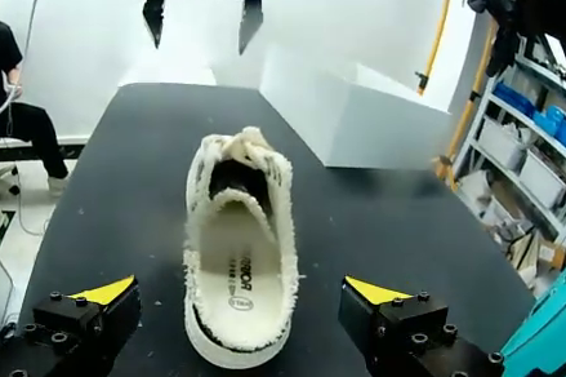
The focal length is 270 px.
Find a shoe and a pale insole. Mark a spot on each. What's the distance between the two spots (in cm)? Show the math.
Shoe: at (239, 249), depth ≈ 20.9 cm
Pale insole: at (239, 278), depth ≈ 19.3 cm
Offset across the image ≈ 1.8 cm
Depth offset = 20.9 − 19.3 = 1.6 cm
Straight-line distance = √(offset across the image² + depth offset²) = √(1.8² + 1.6²) = 2.4 cm
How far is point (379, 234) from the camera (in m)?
0.30
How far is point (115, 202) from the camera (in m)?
0.28
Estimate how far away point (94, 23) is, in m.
1.08
